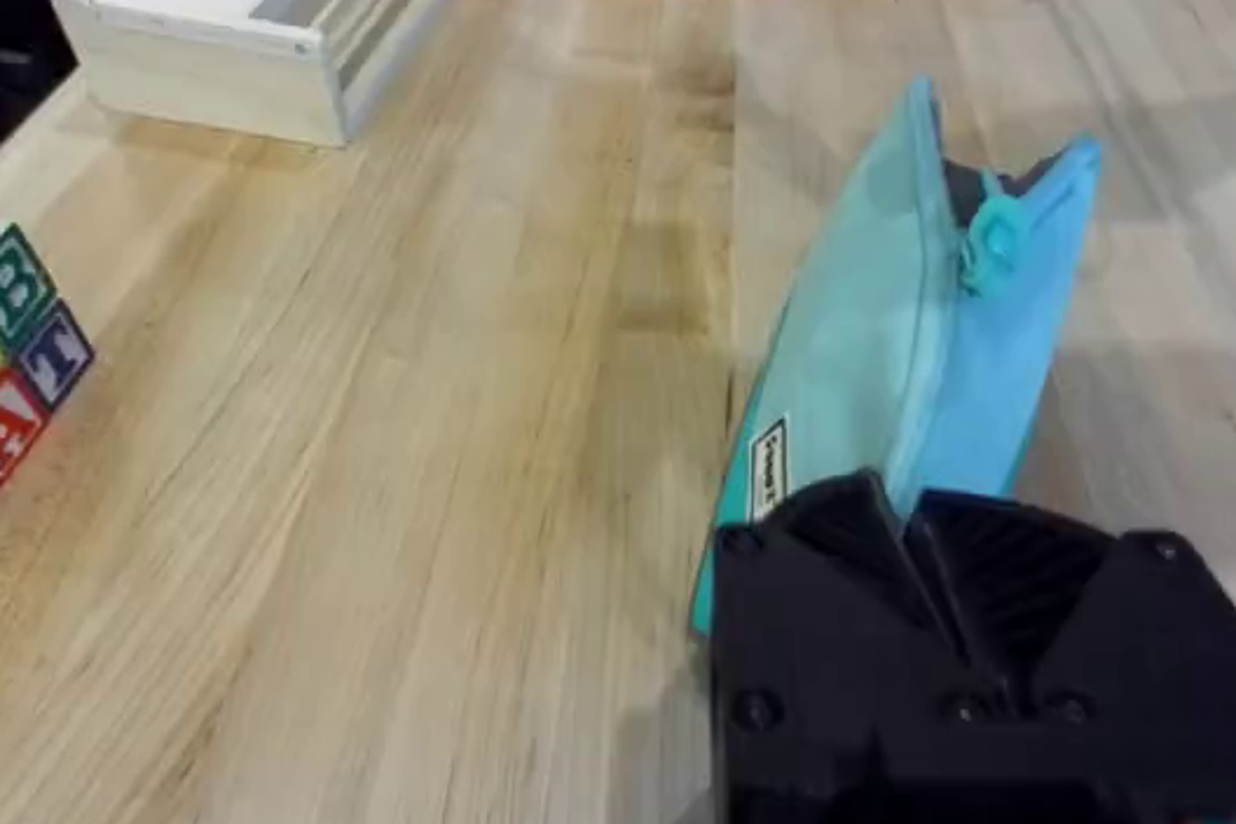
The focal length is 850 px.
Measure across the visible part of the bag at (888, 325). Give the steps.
Real size ≈ 8.8 cm
Edge pixels: (789, 289), (1042, 381)
Size in pixels = sqrt((1042 - 789)^2 + (381 - 289)^2) = 269 px
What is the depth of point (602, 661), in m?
0.26
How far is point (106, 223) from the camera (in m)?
0.35
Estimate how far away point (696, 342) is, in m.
0.34
